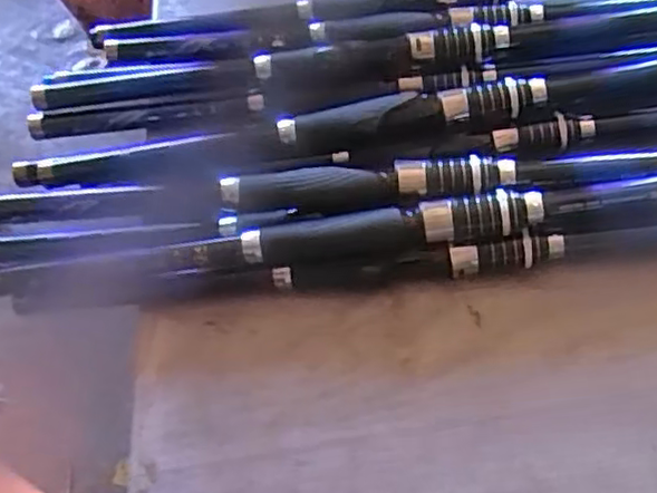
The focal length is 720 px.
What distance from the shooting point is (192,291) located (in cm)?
48.4

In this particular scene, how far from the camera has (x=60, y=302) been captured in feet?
1.592

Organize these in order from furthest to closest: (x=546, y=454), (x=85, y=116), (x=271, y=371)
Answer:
1. (x=85, y=116)
2. (x=271, y=371)
3. (x=546, y=454)

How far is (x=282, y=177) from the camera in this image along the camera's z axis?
467 mm

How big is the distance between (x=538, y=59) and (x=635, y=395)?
0.253m

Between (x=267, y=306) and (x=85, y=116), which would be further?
(x=85, y=116)

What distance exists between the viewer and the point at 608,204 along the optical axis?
436mm

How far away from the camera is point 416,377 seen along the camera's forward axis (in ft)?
1.463

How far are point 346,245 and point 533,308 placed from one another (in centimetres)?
12.7

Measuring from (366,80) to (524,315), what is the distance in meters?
0.207

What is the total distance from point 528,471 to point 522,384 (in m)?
0.050

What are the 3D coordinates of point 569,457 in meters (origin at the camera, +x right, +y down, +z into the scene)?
(0.140, 0.121, 0.410)

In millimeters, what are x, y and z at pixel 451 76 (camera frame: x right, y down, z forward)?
(94, -129, 527)

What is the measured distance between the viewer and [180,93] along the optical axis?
1.814ft

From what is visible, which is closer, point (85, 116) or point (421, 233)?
point (421, 233)

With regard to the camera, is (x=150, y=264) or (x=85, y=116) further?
(x=85, y=116)

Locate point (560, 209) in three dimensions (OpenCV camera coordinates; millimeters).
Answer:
(148, -24, 441)

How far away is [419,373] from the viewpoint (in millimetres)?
447

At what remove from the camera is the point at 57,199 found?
0.476 m

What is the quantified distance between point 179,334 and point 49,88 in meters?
0.229

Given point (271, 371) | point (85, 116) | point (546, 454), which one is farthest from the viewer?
point (85, 116)

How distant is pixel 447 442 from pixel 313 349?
10.1 centimetres

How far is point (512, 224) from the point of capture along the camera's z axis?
0.447 m
